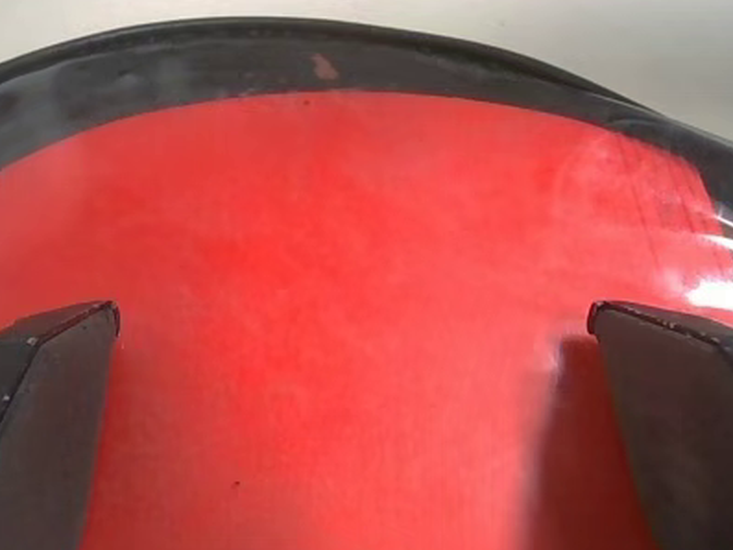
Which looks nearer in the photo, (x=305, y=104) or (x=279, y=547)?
(x=279, y=547)

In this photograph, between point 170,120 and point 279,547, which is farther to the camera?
point 170,120

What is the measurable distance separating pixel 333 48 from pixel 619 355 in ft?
0.31

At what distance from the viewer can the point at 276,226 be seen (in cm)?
12.4

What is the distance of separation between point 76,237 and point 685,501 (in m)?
0.10

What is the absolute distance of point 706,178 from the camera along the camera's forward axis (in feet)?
0.46

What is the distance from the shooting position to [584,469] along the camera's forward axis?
0.10 metres

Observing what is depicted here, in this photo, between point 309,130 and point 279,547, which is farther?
point 309,130

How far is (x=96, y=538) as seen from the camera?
0.09 metres

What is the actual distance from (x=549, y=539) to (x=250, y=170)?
8.0 centimetres

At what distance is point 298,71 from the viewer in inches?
6.06

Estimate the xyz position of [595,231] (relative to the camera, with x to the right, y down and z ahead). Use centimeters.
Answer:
(3.9, -0.7, 12.8)

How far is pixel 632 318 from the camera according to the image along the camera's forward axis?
0.325 ft

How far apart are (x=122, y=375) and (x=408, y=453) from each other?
42 mm

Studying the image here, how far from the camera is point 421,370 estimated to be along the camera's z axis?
4.23 inches

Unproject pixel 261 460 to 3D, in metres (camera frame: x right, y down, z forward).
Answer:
(-0.014, 0.025, 0.098)

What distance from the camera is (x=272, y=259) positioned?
4.68 inches
